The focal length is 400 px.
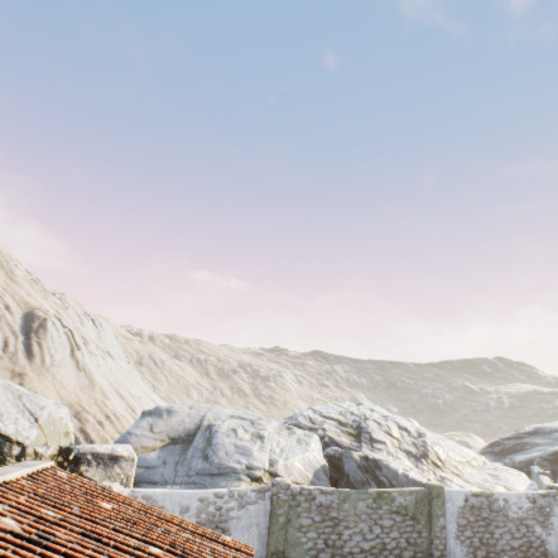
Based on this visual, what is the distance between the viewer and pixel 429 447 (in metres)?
24.2

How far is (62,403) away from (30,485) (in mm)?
30811

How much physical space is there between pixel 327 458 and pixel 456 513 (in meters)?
7.13

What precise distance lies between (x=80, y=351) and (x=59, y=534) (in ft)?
130

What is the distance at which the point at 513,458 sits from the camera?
29.2 metres

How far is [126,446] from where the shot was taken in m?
15.9

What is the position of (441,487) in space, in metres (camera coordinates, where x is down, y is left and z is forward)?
(8.52, -6.66, 15.40)

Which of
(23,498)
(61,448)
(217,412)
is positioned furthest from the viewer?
(217,412)

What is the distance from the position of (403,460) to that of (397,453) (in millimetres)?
595

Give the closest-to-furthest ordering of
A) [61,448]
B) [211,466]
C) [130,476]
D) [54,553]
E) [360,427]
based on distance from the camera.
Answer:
[54,553] → [61,448] → [130,476] → [211,466] → [360,427]

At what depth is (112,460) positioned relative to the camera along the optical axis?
14954mm

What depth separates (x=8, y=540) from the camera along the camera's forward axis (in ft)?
16.0

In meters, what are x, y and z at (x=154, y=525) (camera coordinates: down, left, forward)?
(4.25, 2.05, 7.12)

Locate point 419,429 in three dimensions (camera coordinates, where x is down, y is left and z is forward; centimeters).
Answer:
(1063, -999, 2685)

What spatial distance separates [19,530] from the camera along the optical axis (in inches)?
205

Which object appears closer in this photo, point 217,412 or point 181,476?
point 181,476

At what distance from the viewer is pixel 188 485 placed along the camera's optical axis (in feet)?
51.5

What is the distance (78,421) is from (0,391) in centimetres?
1998

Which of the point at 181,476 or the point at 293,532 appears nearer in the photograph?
the point at 293,532

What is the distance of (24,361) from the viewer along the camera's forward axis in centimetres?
3603

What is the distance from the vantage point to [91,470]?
14350 mm

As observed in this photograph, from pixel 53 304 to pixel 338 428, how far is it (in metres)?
38.7

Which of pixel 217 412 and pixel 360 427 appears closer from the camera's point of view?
pixel 217 412
